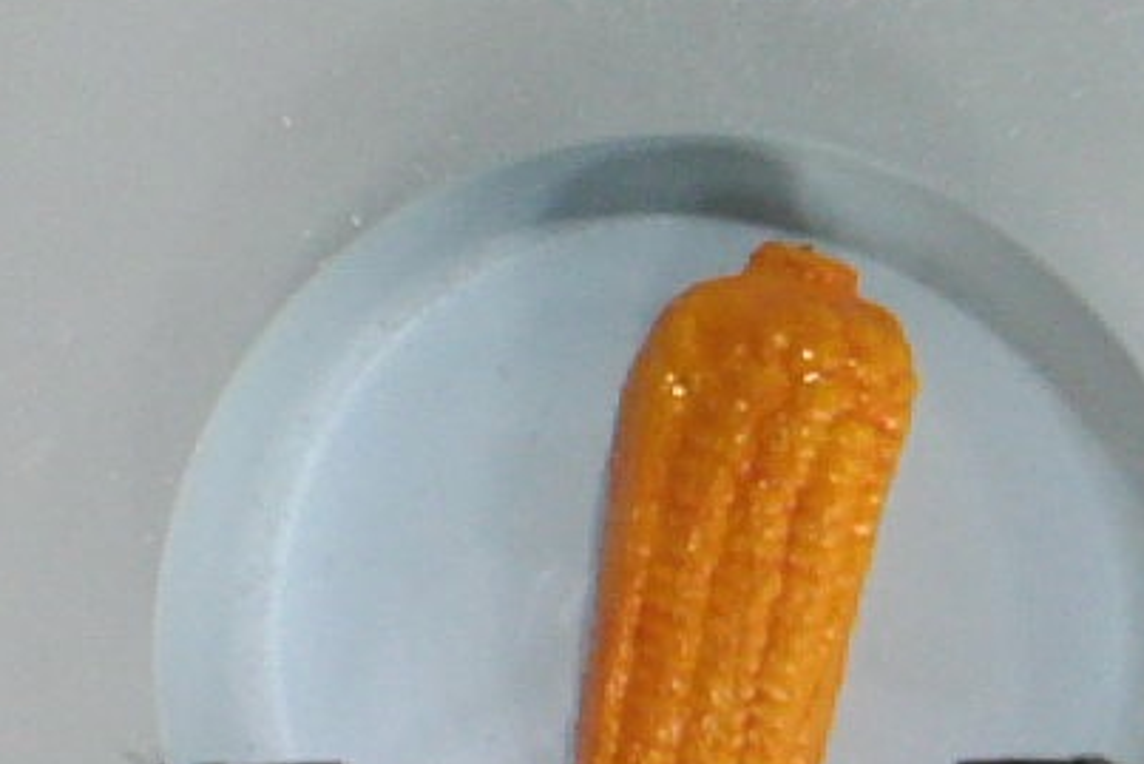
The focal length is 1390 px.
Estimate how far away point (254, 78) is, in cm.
25.4
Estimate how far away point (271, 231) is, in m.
0.257
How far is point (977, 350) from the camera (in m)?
0.242
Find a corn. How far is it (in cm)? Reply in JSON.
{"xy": [770, 390], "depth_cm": 20.3}
